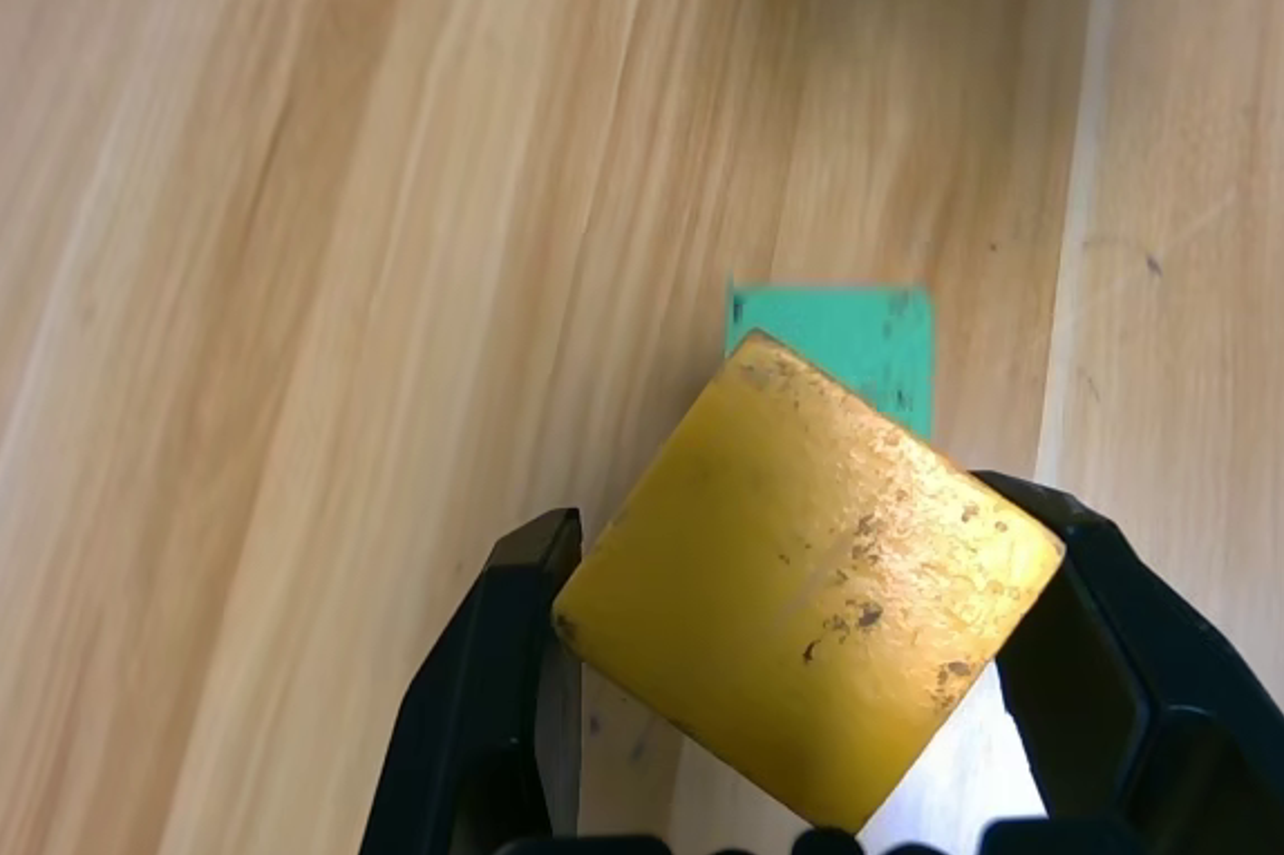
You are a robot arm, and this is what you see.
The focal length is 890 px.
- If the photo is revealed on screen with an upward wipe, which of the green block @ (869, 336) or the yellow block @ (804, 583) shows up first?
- the yellow block
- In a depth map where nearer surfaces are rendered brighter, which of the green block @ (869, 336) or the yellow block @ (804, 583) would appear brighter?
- the yellow block
